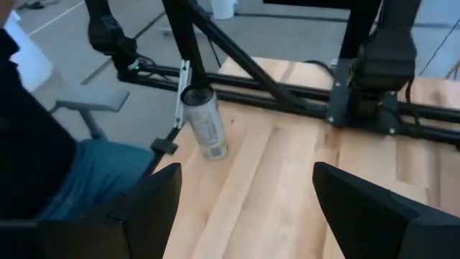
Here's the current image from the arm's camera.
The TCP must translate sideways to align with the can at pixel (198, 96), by 2.3 inches to the left.
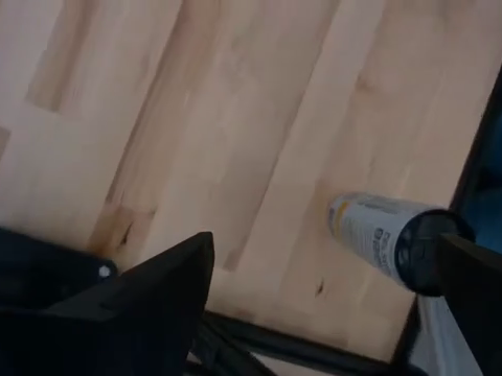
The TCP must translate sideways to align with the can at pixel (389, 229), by 1.8 inches to the right.
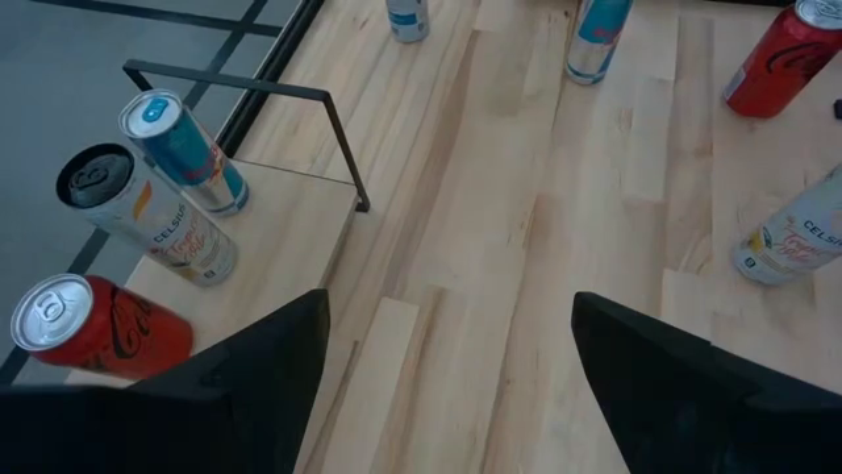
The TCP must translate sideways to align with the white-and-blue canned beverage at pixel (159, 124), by 8.9 inches to the left.
